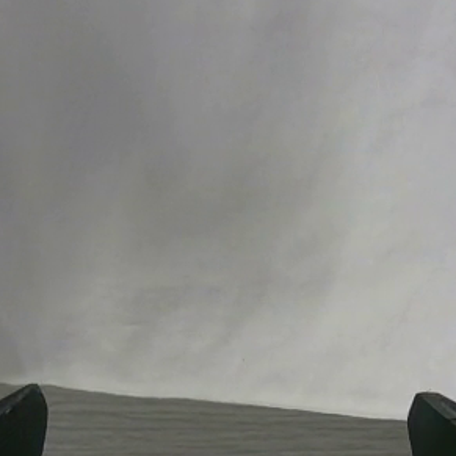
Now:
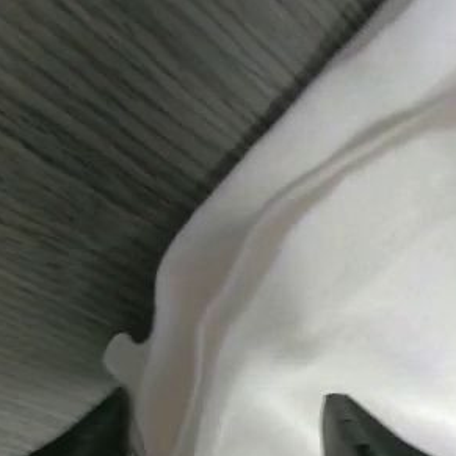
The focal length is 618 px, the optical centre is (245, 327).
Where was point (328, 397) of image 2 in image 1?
on the gripper
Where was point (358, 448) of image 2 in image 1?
on the gripper
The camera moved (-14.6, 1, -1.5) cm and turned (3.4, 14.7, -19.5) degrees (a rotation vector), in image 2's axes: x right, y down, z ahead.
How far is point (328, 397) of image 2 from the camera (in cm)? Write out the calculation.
In image 1: it moves with the camera, so can't triangulate
Depth ≈ 13.9 cm
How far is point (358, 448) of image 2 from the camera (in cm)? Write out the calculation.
In image 1: it moves with the camera, so can't triangulate
Depth ≈ 10.5 cm
